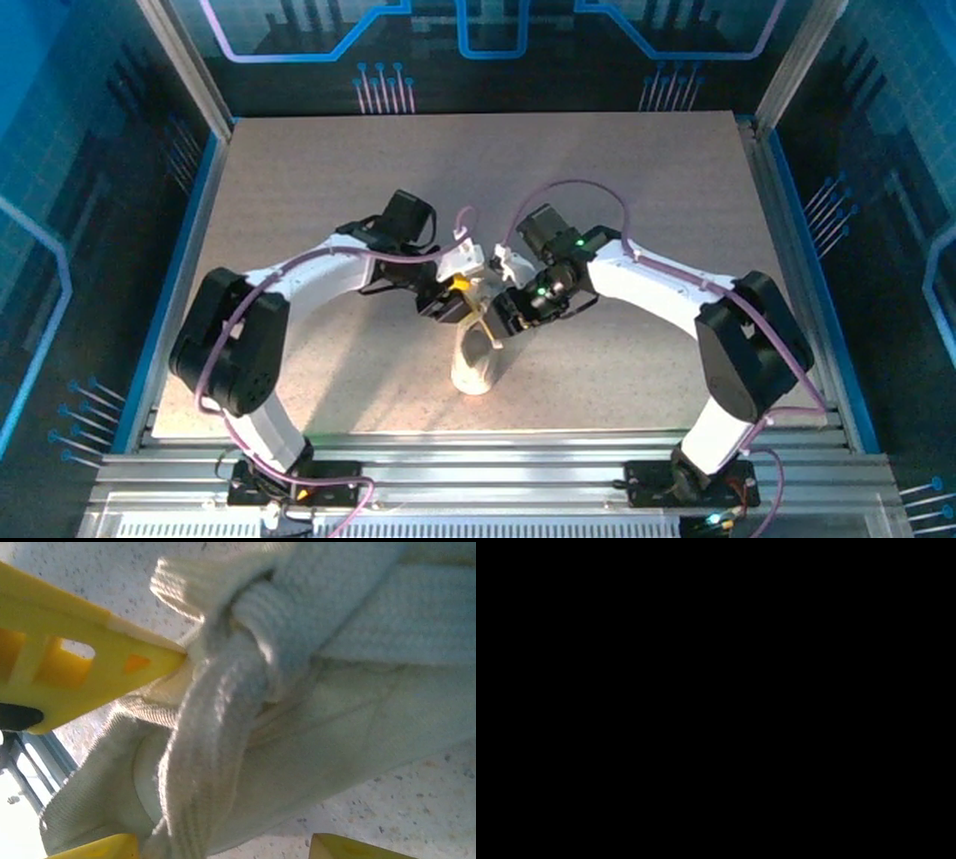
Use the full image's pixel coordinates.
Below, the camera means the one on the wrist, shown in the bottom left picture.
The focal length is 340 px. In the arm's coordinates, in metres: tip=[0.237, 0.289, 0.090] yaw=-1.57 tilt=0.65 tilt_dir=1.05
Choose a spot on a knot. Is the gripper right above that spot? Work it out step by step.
Knot: at (261, 609)
Where the gripper would land: (223, 851)
Error right in the image ~ 0.019 m
Error up in the image ~ 0.060 m
Image right, in the arm's axes = (cos(yaw), sin(yaw)) = (cos(-1.57), sin(-1.57)) = (0.001, -1.000)
Image up, in the arm's axes = (-sin(yaw), cos(yaw)) = (1.000, 0.001)
Move = error right * image right + error up * image up = 0.019 * (0.001, -1.000) + 0.060 * (1.000, 0.001) = (0.060, -0.019) m
New position = tip + move = (0.237, 0.289) + (0.060, -0.019) = (0.297, 0.270) m
Length of the move = sqrt(0.060**2 + (-0.019)**2) = 0.063 m
Lined up (within 0.02 m)? 0.063 >= 0.02, so no
